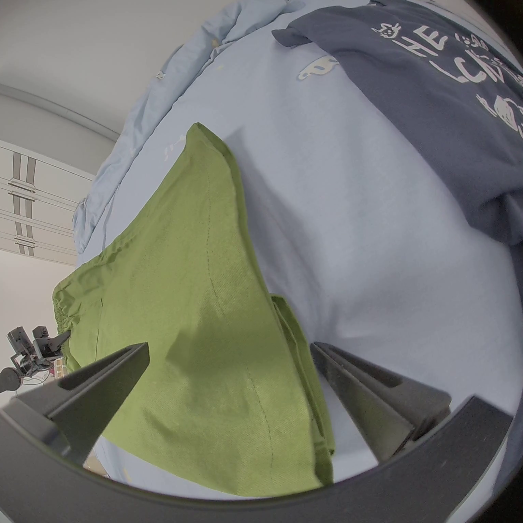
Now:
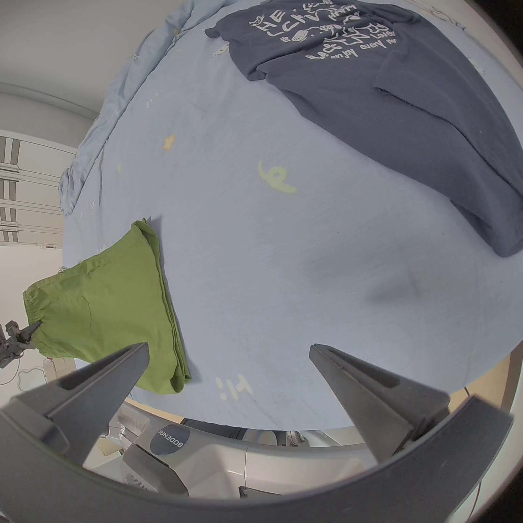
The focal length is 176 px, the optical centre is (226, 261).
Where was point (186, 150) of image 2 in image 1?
hidden
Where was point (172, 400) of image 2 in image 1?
out of view
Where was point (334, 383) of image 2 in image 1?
on the gripper
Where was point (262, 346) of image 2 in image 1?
out of view
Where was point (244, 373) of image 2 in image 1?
out of view
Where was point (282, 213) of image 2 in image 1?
out of view
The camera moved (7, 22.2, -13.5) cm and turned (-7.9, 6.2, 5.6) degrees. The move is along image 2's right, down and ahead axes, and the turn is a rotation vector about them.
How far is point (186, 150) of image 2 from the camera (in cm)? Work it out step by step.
Match in image 1: hidden, so can't triangulate
Depth by eye ≈ 24.0 cm
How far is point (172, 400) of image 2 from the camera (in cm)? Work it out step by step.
Match in image 1: out of view, so can't triangulate
Depth by eye ≈ 24.0 cm
